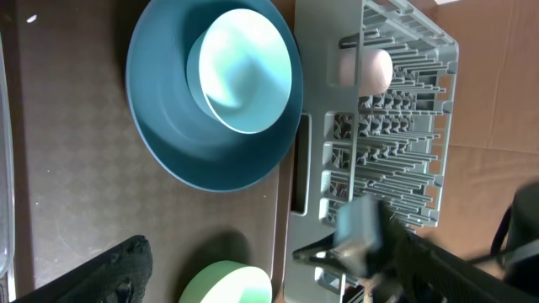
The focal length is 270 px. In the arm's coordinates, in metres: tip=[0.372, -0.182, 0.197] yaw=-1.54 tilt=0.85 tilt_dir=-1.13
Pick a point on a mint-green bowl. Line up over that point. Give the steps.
Mint-green bowl: at (242, 289)
Going straight down, the gripper lands at: (99, 164)
Gap right in the image ≈ 0.142 m
Gap up in the image ≈ -0.181 m
Image right, in the arm's axes = (cos(yaw), sin(yaw)) = (cos(-1.54), sin(-1.54)) = (0.031, -1.000)
Image up, in the arm's axes = (-sin(yaw), cos(yaw)) = (1.000, 0.031)
Move = gap right × image right + gap up × image up = 0.142 × (0.031, -1.000) + (-0.181) × (1.000, 0.031) = (-0.177, -0.148) m
Goal = tip + move = (0.372, -0.182) + (-0.177, -0.148) = (0.195, -0.330) m
Length of the move = √((-0.177)² + (-0.148)²) = 0.231 m
Lined up before moving (within 0.02 m)? 0.231 ≥ 0.02, so no
